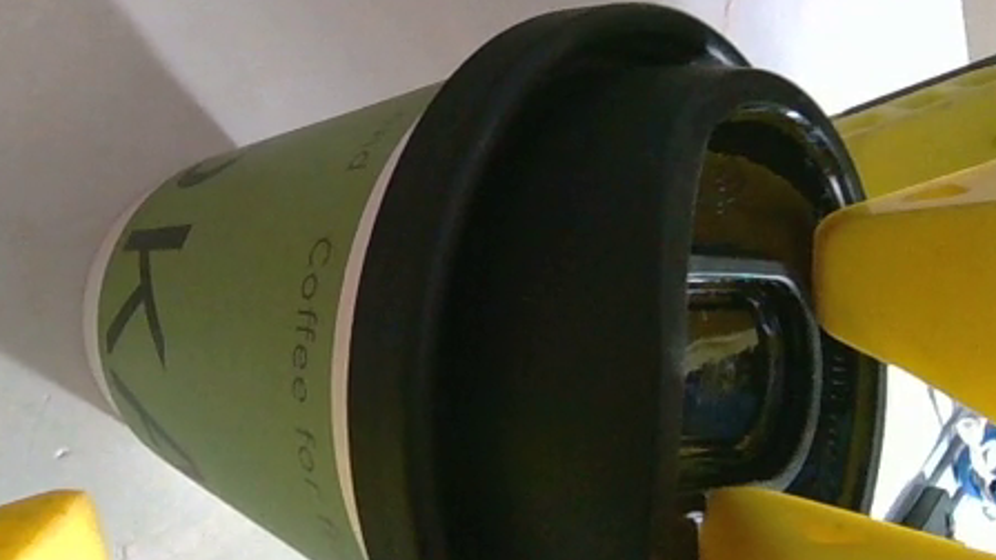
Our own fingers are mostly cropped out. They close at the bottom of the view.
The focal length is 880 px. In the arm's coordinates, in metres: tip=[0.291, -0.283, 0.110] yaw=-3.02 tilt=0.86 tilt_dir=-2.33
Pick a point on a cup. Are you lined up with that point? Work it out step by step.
Cup: pixel (270, 345)
Spot straight below the gripper: (396, 534)
Gap right in the picture ~ -0.005 m
Gap up in the picture ~ 0.020 m
Picture right, in the arm's axes = (cos(yaw), sin(yaw)) = (cos(-3.02), sin(-3.02)) = (-0.993, -0.121)
Picture up, in the arm's axes = (-sin(yaw), cos(yaw)) = (0.121, -0.993)
Move = gap right * picture right + gap up * picture up = -0.005 * (-0.993, -0.121) + 0.020 * (0.121, -0.993) = (0.007, -0.019) m
Goal = tip + move = (0.291, -0.283) + (0.007, -0.019) = (0.298, -0.302) m
Length of the move = sqrt(0.007**2 + (-0.019)**2) = 0.02025 m
Lined up (within 0.02 m)? 0.02025 >= 0.02, so no
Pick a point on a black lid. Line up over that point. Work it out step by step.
Black lid: pixel (559, 345)
Spot straight below the gripper: (396, 534)
Gap right in the picture ~ 0.001 m
Gap up in the picture ~ 0.022 m
Picture right, in the arm's axes = (cos(yaw), sin(yaw)) = (cos(-3.02), sin(-3.02)) = (-0.993, -0.121)
Picture up, in the arm's axes = (-sin(yaw), cos(yaw)) = (0.121, -0.993)
Move = gap right * picture right + gap up * picture up = 0.001 * (-0.993, -0.121) + 0.022 * (0.121, -0.993) = (0.002, -0.022) m
Goal = tip + move = (0.291, -0.283) + (0.002, -0.022) = (0.293, -0.305) m
Length of the move = sqrt(0.002**2 + (-0.022)**2) = 0.022 m
Already lined up (within 0.02 m)? 0.022 >= 0.02, so no
